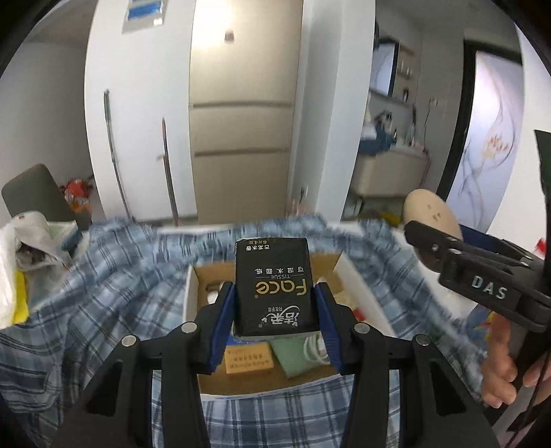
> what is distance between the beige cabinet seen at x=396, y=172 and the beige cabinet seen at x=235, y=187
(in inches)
47.3
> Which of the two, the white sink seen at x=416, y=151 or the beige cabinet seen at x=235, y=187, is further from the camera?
white sink
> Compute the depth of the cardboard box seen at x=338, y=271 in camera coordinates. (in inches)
13.6
